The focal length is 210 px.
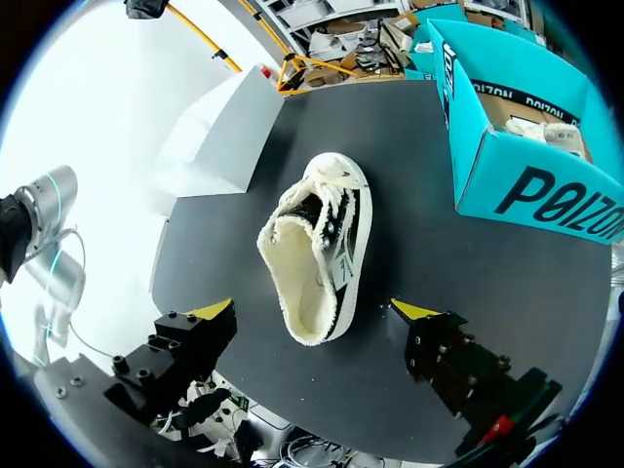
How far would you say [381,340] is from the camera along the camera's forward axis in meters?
0.22

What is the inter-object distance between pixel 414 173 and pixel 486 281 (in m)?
0.18

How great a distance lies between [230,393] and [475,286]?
61.86 inches

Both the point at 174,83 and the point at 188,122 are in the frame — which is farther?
the point at 174,83

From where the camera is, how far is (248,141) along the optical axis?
395 mm

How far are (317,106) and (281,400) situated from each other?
1.891 feet

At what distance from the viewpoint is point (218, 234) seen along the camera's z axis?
0.42 m

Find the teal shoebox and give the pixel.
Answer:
(526, 186)

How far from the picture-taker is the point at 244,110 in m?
0.36

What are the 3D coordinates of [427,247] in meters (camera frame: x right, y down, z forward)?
(0.142, 0.018, 0.226)

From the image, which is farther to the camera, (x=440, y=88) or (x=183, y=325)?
(x=440, y=88)

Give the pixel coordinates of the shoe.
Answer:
(316, 258)

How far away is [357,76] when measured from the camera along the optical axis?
52.63 inches

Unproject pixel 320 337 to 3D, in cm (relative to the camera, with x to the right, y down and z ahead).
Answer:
(0.8, 11.9, 21.0)

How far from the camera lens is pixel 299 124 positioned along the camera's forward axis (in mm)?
406

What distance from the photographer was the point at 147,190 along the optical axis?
109.1 centimetres

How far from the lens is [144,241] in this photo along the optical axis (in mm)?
1069

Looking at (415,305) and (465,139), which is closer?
(465,139)

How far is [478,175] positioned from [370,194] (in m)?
0.15
